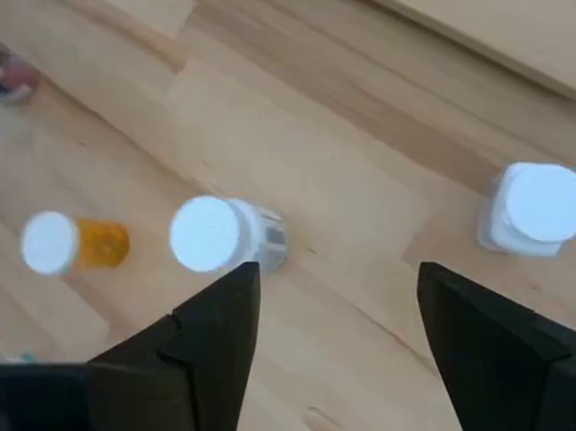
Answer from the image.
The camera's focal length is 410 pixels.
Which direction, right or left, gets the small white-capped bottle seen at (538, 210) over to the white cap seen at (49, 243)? left
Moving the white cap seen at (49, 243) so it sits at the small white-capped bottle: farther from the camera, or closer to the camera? closer
